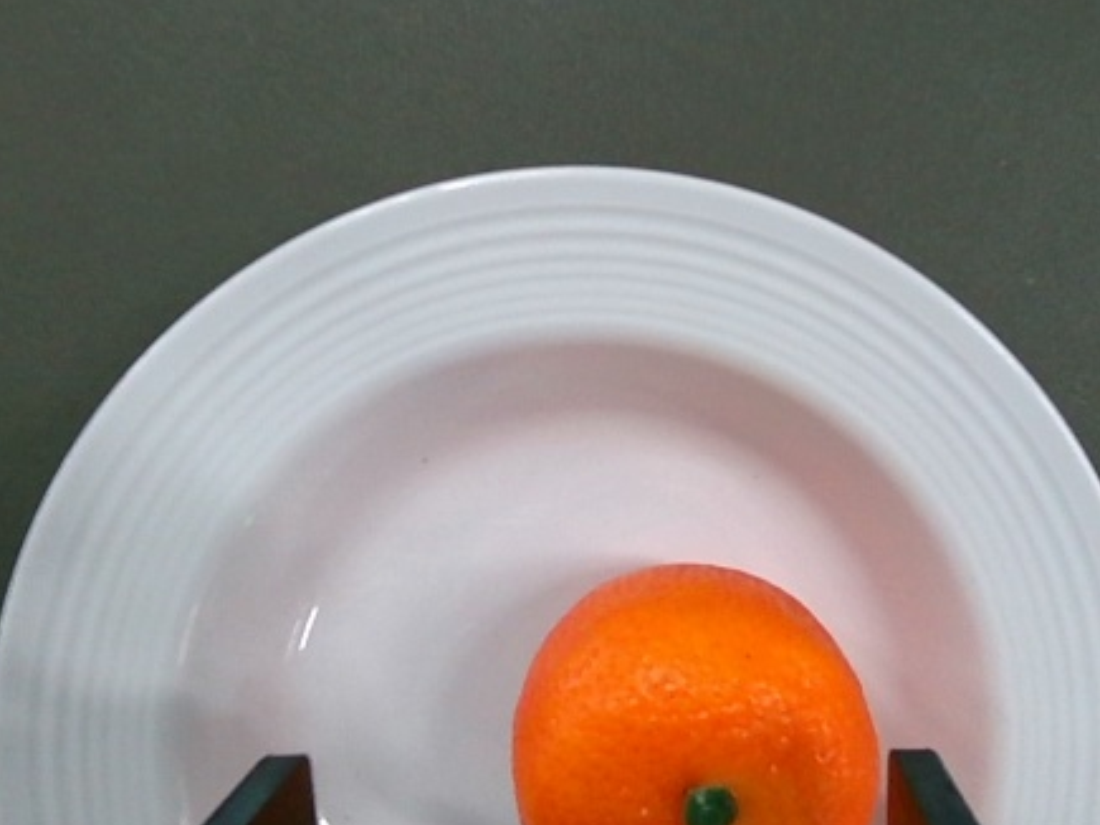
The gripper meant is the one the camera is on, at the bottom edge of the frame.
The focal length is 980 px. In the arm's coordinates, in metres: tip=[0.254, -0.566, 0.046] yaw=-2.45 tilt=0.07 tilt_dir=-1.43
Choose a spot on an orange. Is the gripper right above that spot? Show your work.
Orange: at (696, 752)
Where the gripper would land: (606, 816)
Gap right in the image ≈ 0.014 m
Gap up in the image ≈ 0.017 m
Image right, in the arm's axes = (cos(yaw), sin(yaw)) = (cos(-2.45), sin(-2.45)) = (-0.770, -0.638)
Image up, in the arm's axes = (-sin(yaw), cos(yaw)) = (0.638, -0.770)
Move = gap right · image right + gap up · image up = 0.014 · (-0.770, -0.638) + 0.017 · (0.638, -0.770) = (0.000, -0.022) m
New position = tip + move = (0.254, -0.566) + (0.000, -0.022) = (0.254, -0.588) m
Length of the move = √(0.000² + (-0.022)²) = 0.022 m
Lined up (within 0.02 m)? 0.022 ≥ 0.02, so no
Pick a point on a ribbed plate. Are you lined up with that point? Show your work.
Ribbed plate: at (562, 335)
Where the gripper would land: (606, 816)
Gap right in the image ≈ -0.007 m
Gap up in the image ≈ 0.084 m
Image right, in the arm's axes = (cos(yaw), sin(yaw)) = (cos(-2.45), sin(-2.45)) = (-0.770, -0.638)
Image up, in the arm's axes = (-sin(yaw), cos(yaw)) = (0.638, -0.770)
Move = gap right · image right + gap up · image up = -0.007 · (-0.770, -0.638) + 0.084 · (0.638, -0.770) = (0.059, -0.060) m
New position = tip + move = (0.254, -0.566) + (0.059, -0.060) = (0.313, -0.626) m
Length of the move = √(0.059² + (-0.060)²) = 0.084 m
Lined up (within 0.02 m)? 0.084 ≥ 0.02, so no
